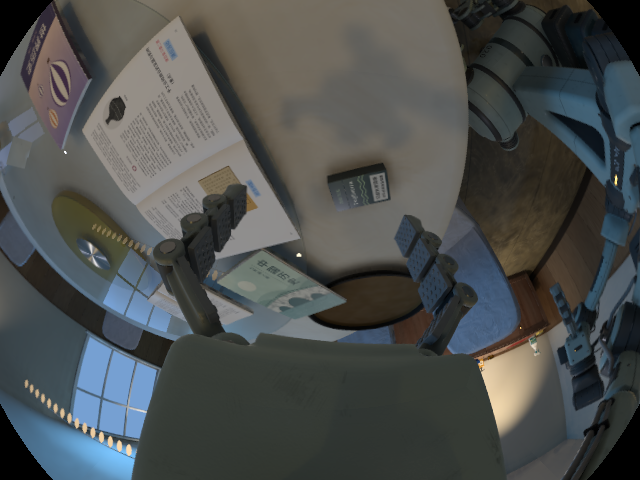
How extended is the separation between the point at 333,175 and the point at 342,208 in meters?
0.055

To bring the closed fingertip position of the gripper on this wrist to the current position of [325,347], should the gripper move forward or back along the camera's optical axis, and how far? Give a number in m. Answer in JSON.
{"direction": "back", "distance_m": 0.100}

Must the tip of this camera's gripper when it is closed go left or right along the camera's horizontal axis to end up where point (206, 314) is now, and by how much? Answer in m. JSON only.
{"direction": "left", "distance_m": 0.040}

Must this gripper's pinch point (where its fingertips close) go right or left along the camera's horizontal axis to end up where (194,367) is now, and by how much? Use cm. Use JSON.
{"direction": "left", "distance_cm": 2.9}

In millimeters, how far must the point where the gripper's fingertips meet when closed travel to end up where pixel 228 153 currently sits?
175

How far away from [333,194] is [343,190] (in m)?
0.016

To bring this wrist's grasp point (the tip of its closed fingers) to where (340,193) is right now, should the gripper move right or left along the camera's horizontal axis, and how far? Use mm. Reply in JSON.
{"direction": "right", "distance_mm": 27}

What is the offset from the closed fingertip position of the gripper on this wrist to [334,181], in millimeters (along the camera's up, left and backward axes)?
(66, -17, -154)

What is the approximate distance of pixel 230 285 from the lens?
46.9cm

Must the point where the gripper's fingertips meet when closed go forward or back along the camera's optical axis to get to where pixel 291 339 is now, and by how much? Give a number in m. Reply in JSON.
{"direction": "back", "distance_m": 0.100}

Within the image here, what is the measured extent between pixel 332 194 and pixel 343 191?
17mm

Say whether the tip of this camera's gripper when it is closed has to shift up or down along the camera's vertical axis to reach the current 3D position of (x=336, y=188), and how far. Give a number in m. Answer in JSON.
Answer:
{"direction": "up", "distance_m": 0.057}

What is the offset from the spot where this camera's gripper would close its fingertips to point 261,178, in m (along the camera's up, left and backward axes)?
(0.062, 0.081, -0.120)

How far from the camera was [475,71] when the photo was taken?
0.363 m

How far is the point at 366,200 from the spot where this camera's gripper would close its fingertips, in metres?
0.195

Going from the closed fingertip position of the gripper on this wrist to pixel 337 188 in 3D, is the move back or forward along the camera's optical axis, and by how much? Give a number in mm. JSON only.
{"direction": "forward", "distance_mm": 162}

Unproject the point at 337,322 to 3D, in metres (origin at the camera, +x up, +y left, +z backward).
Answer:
(-0.292, -0.062, -0.727)

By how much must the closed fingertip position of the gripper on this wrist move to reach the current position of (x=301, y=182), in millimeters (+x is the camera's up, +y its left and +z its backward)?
(72, 33, -181)

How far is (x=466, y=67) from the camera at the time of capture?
0.370 meters

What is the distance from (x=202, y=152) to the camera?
0.235 meters
